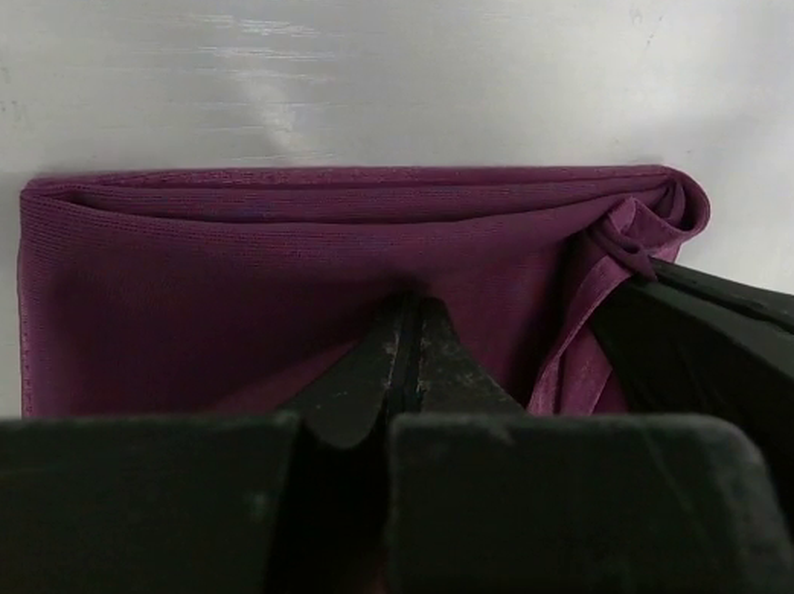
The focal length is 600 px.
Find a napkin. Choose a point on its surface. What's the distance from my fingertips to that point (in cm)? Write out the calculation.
Where the fingertips would meet: at (416, 306), depth ~ 14.9 cm
Napkin: at (223, 279), depth ~ 11.3 cm
Ahead = object depth - fingertip depth = 11.3 - 14.9 = -3.6 cm
Right of the fingertips ~ -3.5 cm
Down from the fingertips ~ -0.9 cm
Distance = sqrt(ahead**2 + right**2 + down**2) = sqrt((-3.6)**2 + (-3.5)**2 + (-0.9)**2) = 5.1 cm
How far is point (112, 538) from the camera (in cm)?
3.1
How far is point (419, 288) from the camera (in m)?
0.144
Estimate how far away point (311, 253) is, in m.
0.119
